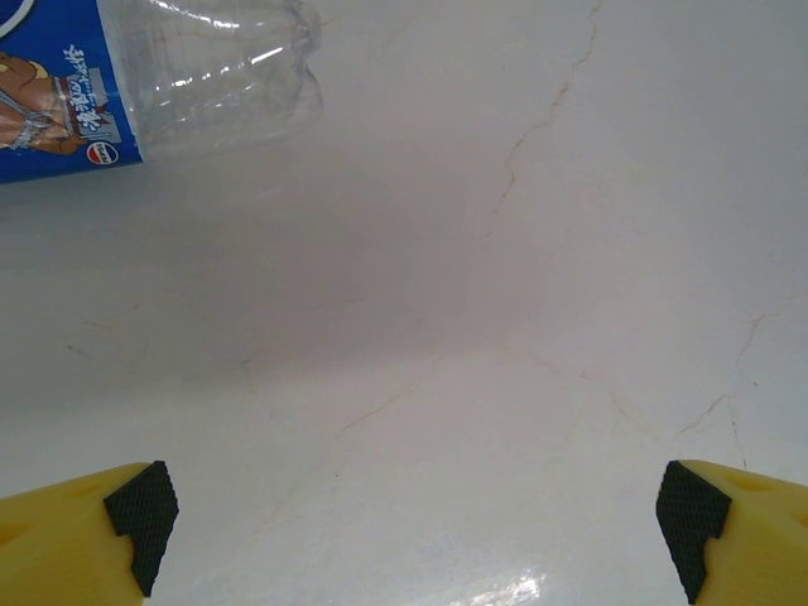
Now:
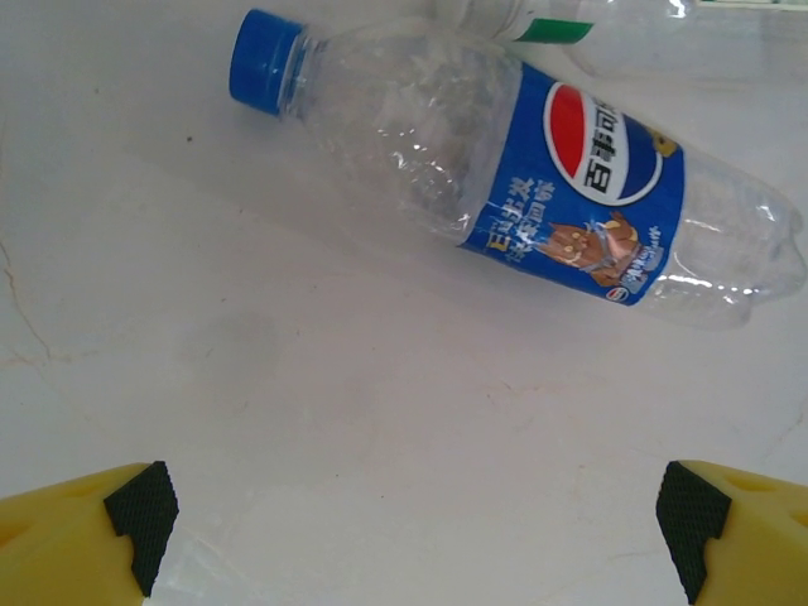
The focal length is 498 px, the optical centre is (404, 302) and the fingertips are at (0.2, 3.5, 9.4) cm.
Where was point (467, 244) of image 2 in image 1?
out of view
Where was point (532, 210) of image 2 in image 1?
out of view
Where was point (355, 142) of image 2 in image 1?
out of view
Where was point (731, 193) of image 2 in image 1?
out of view
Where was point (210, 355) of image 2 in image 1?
out of view
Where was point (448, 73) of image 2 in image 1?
out of view
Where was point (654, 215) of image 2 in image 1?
[61, 33]
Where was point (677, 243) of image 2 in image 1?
[116, 51]
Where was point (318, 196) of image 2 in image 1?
out of view
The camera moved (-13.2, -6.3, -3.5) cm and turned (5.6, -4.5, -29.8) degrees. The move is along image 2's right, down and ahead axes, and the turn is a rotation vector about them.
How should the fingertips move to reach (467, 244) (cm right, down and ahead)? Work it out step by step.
Match in image 1: out of view, so can't triangulate
Depth by eye ~ 18.0 cm
Right of the camera = (x - centre x) * depth / focal length = (467 - 404) * 18.0 / 498 = 2.3 cm
Down from the camera = (y - centre y) * depth / focal length = (244 - 302) * 18.0 / 498 = -2.1 cm
From the fingertips = (right, down, depth) - fingertips = (2.3, -2.1, 18.0) - (0.2, 3.5, 9.4) = (2.1, -5.6, 8.6) cm
Is that point where the fingertips would close? no
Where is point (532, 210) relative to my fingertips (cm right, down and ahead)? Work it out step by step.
Match in image 1: out of view, so can't triangulate
Depth by eye ~ 17.3 cm
Right of the camera = (x - centre x) * depth / focal length = (532 - 404) * 17.3 / 498 = 4.4 cm
Down from the camera = (y - centre y) * depth / focal length = (210 - 302) * 17.3 / 498 = -3.2 cm
From the fingertips = (right, down, depth) - fingertips = (4.4, -3.2, 17.3) - (0.2, 3.5, 9.4) = (4.2, -6.7, 7.9) cm
Is that point where the fingertips would close? no
